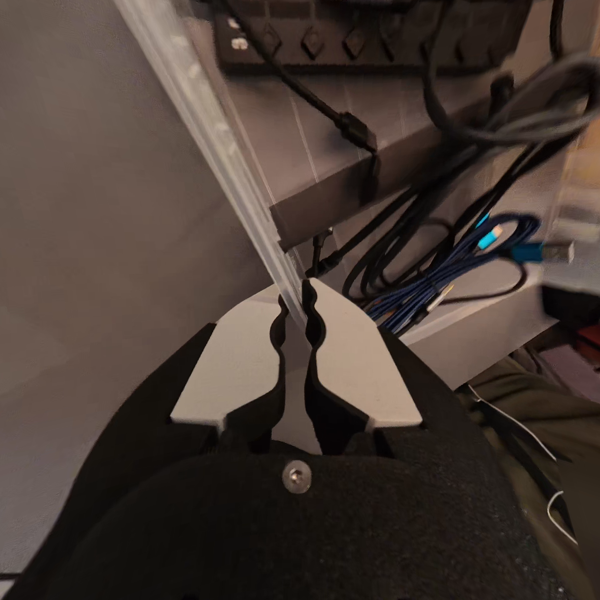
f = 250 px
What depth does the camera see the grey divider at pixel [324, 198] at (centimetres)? That's 15.4 centimetres.
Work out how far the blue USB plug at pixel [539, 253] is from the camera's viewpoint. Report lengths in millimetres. Close to 194 millimetres.
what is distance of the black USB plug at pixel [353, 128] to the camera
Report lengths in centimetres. 14.7 centimetres, roughly.
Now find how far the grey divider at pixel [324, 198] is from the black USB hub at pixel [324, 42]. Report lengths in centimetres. approx 7.3 centimetres
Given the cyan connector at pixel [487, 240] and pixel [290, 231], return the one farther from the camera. The more distant is the cyan connector at pixel [487, 240].
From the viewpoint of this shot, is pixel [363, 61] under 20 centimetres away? Yes.
